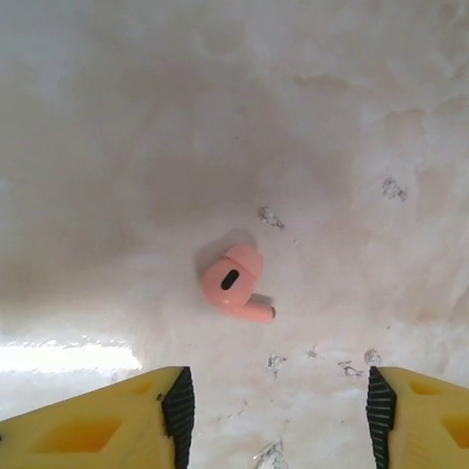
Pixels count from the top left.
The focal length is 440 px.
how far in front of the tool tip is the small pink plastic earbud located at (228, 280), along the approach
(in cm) 4.5 cm
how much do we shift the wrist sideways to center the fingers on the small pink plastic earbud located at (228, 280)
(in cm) left: 1.6 cm
